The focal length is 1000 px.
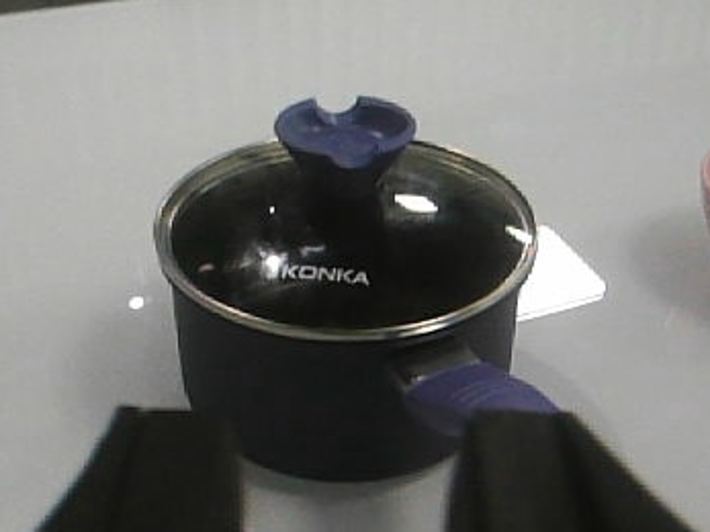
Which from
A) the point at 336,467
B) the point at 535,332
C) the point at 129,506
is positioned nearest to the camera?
the point at 129,506

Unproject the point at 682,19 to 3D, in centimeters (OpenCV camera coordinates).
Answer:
(29.4, -22.2, 90.5)

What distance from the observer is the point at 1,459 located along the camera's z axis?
0.45 meters

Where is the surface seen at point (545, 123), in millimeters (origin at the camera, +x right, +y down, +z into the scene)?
(139, -104, 734)

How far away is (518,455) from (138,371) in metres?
0.41

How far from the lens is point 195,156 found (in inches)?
27.11

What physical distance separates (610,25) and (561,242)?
1.213 feet

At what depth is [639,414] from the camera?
478 mm

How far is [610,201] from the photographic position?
641 millimetres

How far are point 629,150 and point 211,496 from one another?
64.3cm

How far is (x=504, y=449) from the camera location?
10.8 centimetres

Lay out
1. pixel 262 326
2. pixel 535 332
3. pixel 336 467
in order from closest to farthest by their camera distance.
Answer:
pixel 262 326 < pixel 336 467 < pixel 535 332

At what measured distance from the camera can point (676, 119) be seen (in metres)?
0.74

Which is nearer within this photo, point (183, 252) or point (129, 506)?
point (129, 506)

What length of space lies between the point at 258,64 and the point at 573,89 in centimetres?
25.3

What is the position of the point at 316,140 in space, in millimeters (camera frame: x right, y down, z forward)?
(-16, -52, 415)

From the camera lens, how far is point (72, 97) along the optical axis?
0.76 m

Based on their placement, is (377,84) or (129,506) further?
(377,84)

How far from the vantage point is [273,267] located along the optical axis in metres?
0.41

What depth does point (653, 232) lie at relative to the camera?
0.61 metres

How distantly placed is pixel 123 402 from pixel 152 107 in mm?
331

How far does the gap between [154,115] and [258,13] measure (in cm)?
21.7
